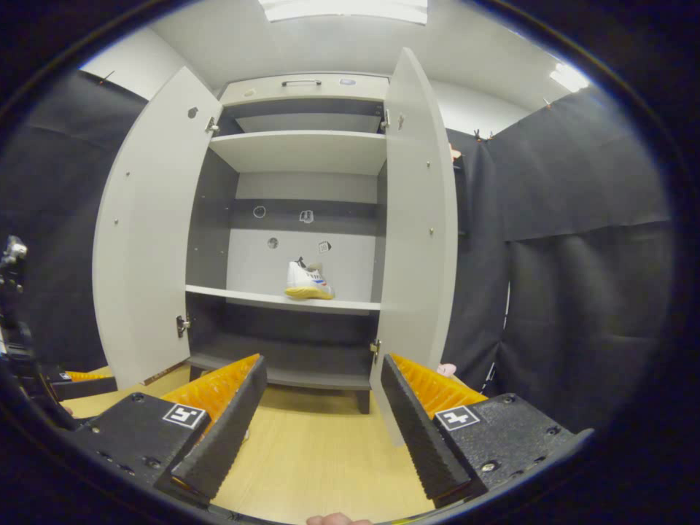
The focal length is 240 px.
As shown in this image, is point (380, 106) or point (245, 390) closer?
point (245, 390)

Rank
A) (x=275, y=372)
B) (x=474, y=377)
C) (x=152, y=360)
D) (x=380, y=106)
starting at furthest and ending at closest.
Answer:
(x=474, y=377) > (x=380, y=106) > (x=275, y=372) > (x=152, y=360)

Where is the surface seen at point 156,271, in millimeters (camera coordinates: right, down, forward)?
(-395, 19, 359)

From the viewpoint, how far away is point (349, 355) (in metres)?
0.62

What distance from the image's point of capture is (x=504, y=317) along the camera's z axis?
101.8 centimetres

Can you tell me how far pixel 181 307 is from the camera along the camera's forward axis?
44.6 centimetres

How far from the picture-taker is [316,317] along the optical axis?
0.72 m

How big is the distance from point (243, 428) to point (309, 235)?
2.368ft

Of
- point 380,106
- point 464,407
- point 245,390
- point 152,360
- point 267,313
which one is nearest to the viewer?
point 464,407

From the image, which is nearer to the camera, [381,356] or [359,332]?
[381,356]

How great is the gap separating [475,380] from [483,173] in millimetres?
1290

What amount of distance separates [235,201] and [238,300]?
15.89 inches

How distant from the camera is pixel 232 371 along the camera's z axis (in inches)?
4.36

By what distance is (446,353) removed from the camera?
3.366 ft

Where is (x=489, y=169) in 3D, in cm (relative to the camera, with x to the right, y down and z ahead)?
(81.7, -59.9, 106.5)

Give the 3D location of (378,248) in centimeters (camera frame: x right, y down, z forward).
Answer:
(8.8, -4.9, 70.5)

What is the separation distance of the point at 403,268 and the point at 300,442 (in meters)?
0.45

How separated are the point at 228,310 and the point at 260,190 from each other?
496 mm

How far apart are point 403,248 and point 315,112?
0.60 m

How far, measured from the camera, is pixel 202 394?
79 millimetres

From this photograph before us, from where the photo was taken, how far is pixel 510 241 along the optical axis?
1002mm

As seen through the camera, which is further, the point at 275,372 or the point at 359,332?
the point at 359,332

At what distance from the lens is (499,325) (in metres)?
1.02
